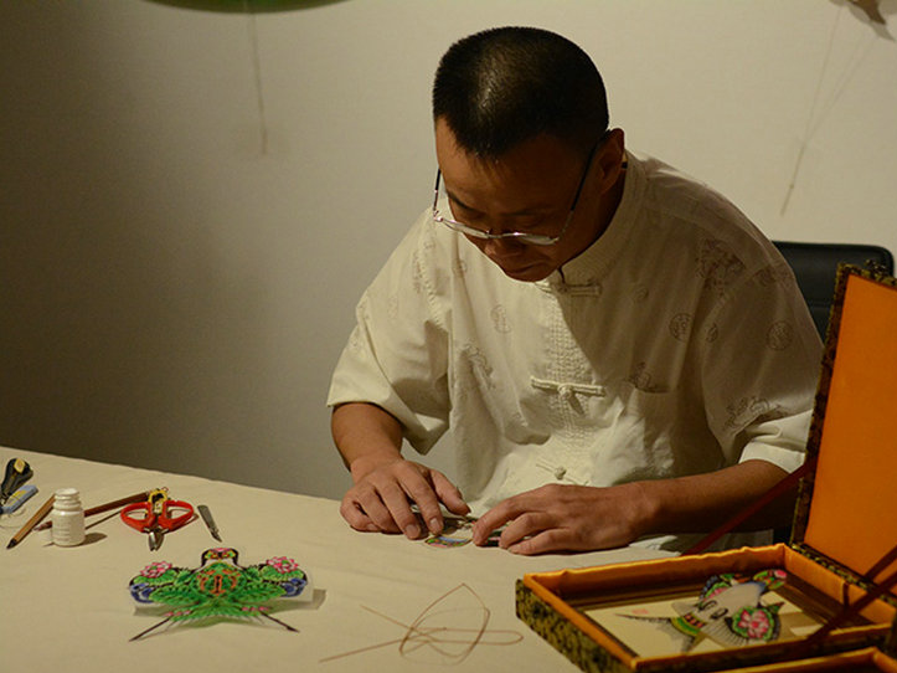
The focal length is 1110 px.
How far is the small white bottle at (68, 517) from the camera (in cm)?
134.0
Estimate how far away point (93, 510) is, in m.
1.473
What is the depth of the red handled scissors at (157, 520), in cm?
144.0
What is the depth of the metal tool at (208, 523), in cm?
144.7
